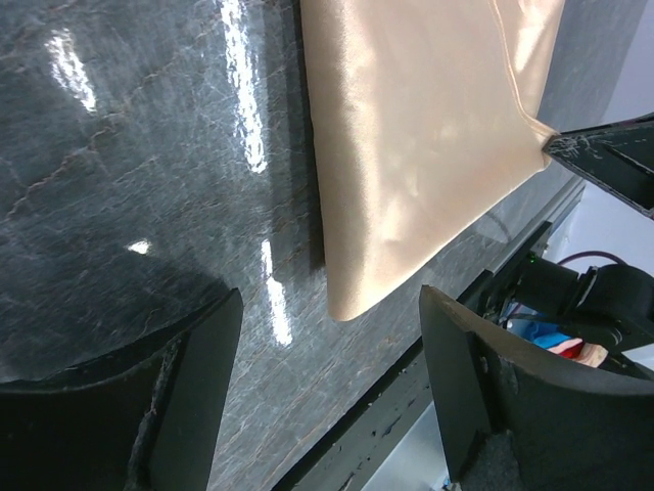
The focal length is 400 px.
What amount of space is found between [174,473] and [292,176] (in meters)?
0.101

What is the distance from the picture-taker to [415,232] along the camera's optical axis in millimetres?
198

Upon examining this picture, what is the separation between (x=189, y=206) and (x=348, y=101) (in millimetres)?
64

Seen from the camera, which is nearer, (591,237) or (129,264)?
(129,264)

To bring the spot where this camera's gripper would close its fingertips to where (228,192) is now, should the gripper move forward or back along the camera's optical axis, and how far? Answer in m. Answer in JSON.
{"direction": "back", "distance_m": 0.018}

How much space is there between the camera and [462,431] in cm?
10.1

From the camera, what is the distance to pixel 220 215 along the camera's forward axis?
133mm

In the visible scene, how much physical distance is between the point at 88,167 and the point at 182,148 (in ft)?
0.083

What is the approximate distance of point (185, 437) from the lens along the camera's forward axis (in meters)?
0.095

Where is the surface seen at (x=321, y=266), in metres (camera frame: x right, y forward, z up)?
(-0.005, 0.188, -0.009)

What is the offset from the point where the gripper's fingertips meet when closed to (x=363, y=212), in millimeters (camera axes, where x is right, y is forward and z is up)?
(14, 10, 32)

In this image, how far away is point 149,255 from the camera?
0.389 feet

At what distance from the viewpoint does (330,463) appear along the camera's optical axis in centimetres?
29.2

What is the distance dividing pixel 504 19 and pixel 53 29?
0.221m

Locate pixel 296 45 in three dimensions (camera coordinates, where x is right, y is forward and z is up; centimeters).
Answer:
(-1.2, 12.9, 6.5)

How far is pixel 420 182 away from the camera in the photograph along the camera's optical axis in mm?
194

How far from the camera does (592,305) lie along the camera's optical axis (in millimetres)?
410

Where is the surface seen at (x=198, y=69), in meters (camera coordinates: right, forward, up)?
(-0.036, 0.108, 0.048)

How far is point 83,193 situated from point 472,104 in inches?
7.59

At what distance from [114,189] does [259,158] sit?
0.047m

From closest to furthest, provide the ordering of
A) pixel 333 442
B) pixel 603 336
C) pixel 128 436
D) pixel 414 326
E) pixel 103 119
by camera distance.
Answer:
pixel 128 436 < pixel 103 119 < pixel 333 442 < pixel 414 326 < pixel 603 336

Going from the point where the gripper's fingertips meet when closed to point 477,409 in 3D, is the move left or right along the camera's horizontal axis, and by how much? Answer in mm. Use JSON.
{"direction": "right", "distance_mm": 34}

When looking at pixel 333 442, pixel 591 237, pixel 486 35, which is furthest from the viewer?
pixel 591 237

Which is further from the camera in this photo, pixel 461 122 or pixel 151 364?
pixel 461 122

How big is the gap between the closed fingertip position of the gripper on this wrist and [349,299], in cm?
2.6

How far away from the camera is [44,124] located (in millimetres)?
87
